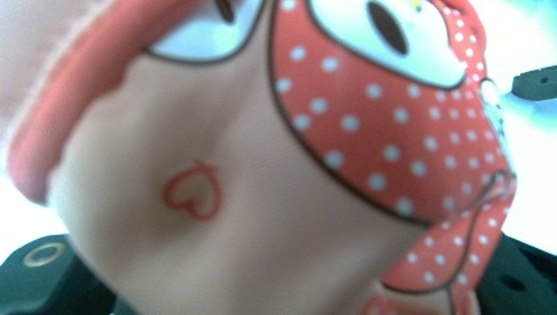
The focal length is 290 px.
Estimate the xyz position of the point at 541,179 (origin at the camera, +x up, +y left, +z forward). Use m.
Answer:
(-0.012, -0.150, 0.161)

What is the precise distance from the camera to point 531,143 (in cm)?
16.4

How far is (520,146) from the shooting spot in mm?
163

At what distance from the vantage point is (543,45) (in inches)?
6.88

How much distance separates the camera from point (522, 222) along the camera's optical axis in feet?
0.51

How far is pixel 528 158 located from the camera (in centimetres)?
16.2

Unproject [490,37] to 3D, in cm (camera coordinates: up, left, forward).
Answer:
(7.3, -12.9, 17.2)

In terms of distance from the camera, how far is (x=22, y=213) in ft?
0.43

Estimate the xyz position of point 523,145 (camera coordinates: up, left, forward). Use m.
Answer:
(0.007, -0.141, 0.163)

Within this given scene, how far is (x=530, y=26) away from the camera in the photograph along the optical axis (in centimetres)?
17.6

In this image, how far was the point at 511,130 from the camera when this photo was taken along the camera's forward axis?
0.16 metres

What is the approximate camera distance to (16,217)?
0.434ft
